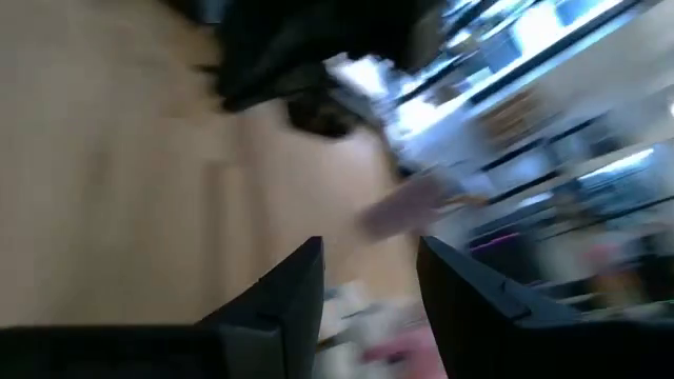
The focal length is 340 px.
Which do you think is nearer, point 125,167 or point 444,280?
point 444,280

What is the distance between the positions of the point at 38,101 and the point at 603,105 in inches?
166.37

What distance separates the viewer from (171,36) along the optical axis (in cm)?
42.4

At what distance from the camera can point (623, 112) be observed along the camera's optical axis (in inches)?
129.37

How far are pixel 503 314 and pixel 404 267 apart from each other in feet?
1.892

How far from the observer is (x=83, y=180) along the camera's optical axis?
0.904 feet

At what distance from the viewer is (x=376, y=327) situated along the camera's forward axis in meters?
0.316

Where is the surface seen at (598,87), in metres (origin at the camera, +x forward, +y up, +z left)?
(3.324, 0.995, -2.508)

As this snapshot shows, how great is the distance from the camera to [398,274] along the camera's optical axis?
592 millimetres

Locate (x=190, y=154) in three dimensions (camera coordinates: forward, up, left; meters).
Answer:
(0.368, 0.038, 0.167)

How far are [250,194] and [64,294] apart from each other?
0.204 meters

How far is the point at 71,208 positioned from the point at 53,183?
2.3cm

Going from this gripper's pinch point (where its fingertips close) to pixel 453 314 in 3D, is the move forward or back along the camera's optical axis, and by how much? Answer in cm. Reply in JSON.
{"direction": "back", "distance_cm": 3.0}

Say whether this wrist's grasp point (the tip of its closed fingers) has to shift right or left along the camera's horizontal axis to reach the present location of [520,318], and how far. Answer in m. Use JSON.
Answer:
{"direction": "right", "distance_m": 0.020}

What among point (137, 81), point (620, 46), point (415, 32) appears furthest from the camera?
point (620, 46)

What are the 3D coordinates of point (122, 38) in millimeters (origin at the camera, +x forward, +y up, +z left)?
(366, 163, 240)

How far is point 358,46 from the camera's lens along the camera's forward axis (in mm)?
223

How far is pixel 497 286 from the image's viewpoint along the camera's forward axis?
6.9 cm

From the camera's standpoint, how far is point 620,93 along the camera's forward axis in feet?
10.756

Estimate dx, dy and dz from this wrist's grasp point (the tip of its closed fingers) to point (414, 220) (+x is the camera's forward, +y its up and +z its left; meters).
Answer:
(0.370, -0.026, -0.088)

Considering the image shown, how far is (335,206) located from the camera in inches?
21.15

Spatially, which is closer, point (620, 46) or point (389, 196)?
point (389, 196)

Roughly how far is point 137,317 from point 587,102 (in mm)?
4163

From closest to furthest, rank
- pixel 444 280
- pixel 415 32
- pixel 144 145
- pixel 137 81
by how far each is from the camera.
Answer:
pixel 444 280
pixel 415 32
pixel 144 145
pixel 137 81

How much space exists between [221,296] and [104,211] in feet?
0.410

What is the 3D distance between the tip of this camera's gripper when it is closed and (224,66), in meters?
0.133

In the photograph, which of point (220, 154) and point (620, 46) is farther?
point (620, 46)
